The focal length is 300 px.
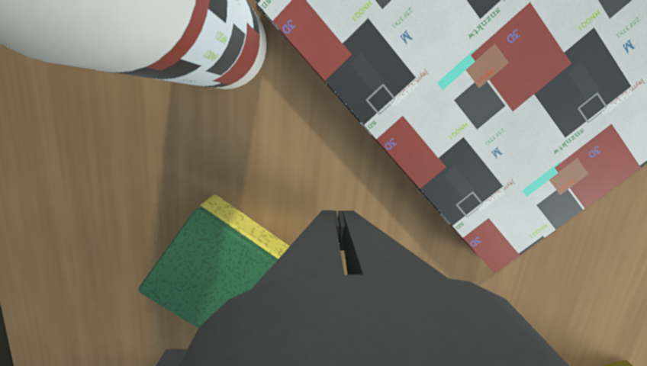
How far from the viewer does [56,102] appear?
0.499ft

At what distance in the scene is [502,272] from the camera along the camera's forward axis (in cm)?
17.7

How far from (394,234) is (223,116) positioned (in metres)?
0.114

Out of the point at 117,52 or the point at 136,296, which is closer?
the point at 117,52

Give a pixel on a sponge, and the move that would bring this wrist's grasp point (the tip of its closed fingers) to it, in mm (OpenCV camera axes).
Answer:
[210, 261], offset (-62, 18, -11)

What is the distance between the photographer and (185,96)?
15.1 cm

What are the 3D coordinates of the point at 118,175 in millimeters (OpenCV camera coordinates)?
(-112, -4, 162)

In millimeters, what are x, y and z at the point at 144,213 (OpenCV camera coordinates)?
(-101, 17, 168)

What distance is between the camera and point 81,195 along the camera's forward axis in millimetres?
165

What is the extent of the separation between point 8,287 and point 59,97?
0.123 metres

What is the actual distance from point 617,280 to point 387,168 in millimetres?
157

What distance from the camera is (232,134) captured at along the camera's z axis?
0.512 feet

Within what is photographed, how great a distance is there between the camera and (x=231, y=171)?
0.161 meters

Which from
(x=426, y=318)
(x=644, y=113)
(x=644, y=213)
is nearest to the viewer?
(x=426, y=318)

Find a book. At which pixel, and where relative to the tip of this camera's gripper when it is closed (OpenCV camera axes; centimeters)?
[488, 101], offset (6.8, -5.7, -2.3)

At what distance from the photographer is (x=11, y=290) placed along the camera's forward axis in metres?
0.180

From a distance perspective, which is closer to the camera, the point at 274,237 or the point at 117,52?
the point at 117,52

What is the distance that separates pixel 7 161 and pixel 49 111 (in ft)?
0.127

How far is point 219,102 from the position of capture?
15.2 centimetres
